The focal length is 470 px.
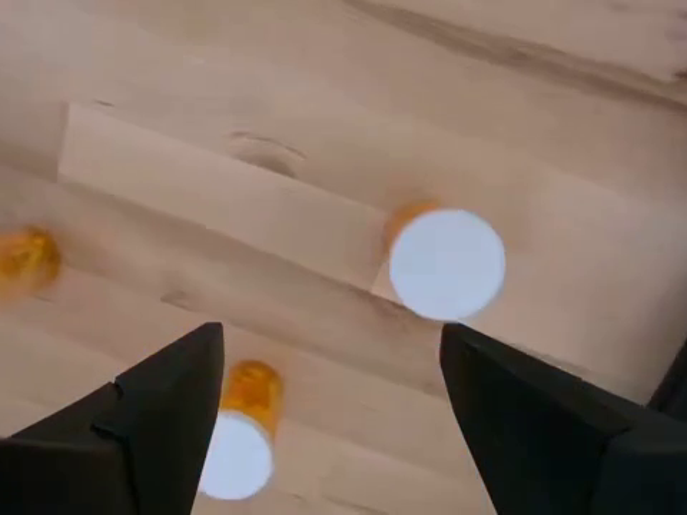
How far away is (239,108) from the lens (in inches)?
9.45

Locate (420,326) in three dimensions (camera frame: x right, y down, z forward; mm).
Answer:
(42, 39, 266)

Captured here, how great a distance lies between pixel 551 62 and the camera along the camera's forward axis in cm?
23.5

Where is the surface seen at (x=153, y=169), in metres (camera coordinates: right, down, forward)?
(-0.105, -0.049, 0.247)

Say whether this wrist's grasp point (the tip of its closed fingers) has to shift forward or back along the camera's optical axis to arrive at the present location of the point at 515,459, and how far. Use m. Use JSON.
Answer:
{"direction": "back", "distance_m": 0.029}

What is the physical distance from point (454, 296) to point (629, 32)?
0.512 feet

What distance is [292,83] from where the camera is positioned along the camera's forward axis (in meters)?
0.237

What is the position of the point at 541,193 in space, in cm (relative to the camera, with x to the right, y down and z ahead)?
(10.1, -3.3, 24.9)

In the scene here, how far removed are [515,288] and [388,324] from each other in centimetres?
7.1

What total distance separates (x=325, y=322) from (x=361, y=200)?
0.072 meters

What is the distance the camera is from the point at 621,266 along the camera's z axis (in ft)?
0.844

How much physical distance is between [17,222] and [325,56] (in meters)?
0.201

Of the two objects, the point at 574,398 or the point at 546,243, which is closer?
the point at 574,398

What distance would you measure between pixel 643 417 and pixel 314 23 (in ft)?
0.726

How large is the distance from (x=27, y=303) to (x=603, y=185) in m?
0.332

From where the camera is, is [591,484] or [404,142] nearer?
[591,484]

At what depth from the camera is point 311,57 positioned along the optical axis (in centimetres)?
23.4

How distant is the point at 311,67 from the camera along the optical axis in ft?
0.773

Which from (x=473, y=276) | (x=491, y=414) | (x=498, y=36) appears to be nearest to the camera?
(x=491, y=414)

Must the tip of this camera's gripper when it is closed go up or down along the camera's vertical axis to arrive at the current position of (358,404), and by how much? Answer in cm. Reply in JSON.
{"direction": "down", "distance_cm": 6.8}

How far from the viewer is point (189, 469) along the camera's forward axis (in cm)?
7.9

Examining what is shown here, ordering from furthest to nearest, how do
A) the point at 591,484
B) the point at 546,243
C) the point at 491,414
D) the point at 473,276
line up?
the point at 546,243 → the point at 473,276 → the point at 491,414 → the point at 591,484

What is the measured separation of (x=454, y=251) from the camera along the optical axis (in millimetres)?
190

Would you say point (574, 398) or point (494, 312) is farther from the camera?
point (494, 312)

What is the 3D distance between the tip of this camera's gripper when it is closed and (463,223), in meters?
0.097

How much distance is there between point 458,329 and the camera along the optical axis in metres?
0.103

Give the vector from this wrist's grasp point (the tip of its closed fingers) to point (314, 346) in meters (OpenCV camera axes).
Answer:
(-0.016, 0.032, 0.160)
